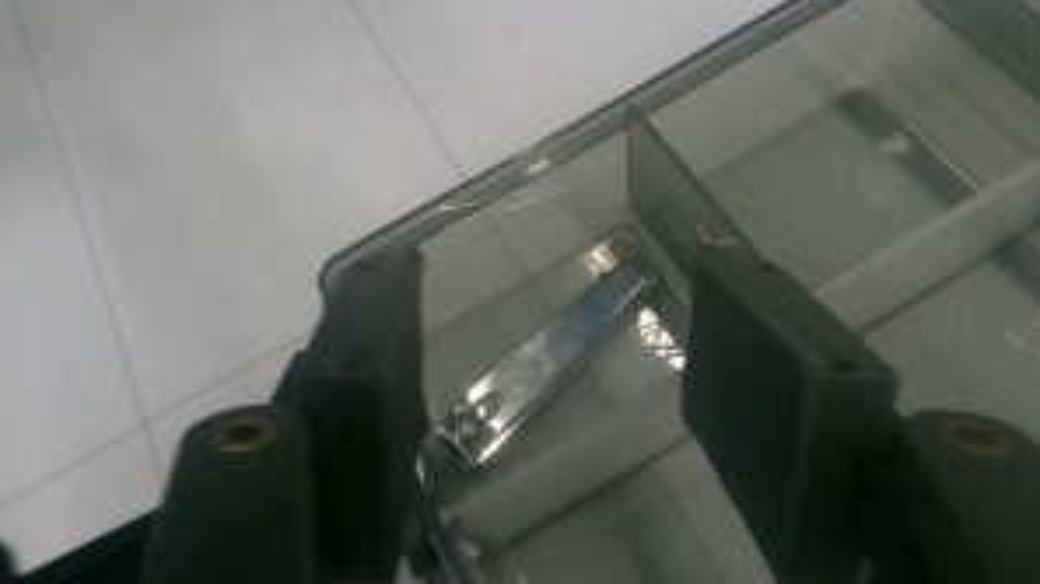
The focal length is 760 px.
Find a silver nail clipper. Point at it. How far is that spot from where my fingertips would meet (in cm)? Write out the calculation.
Where the fingertips would meet: pixel (545, 320), depth ≈ 11.2 cm
Silver nail clipper: pixel (530, 375), depth ≈ 15.9 cm
Ahead = object depth - fingertip depth = 15.9 - 11.2 = 4.7 cm
Right of the fingertips ≈ 0.1 cm
Down from the fingertips ≈ 1.4 cm
Straight-line distance = sqrt(ahead^2 + right^2 + down^2) = sqrt(4.7^2 + 0.1^2 + 1.4^2) = 4.9 cm
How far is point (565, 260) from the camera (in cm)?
17.2
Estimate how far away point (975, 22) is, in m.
0.139
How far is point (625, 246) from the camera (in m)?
0.170
